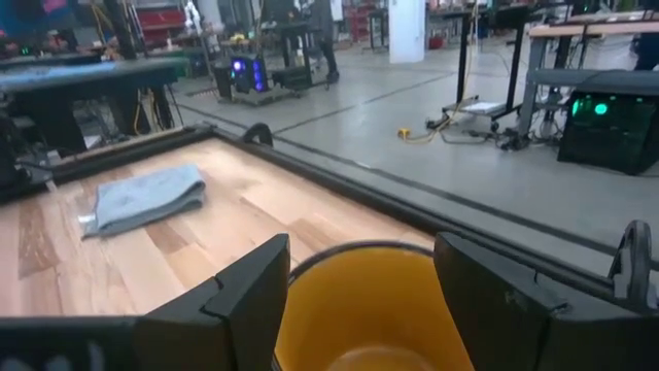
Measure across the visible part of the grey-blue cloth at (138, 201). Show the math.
Actual size: about 15.6 cm
Edges: (93, 213), (204, 185)
Apparent size = sqrt((204 - 93)^2 + (213 - 185)^2) = 114 px
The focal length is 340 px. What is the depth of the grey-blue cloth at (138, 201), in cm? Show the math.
Distance from the camera = focal length * actual size / apparent size = 340 * 15.6 / 114 = 46.5 cm
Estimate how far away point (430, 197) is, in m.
2.084
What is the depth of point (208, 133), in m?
0.757
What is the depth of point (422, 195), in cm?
212.1
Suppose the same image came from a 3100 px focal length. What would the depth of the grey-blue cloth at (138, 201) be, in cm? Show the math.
Distance from the camera = focal length * actual size / apparent size = 3100 * 15.6 / 114 = 424.2 cm
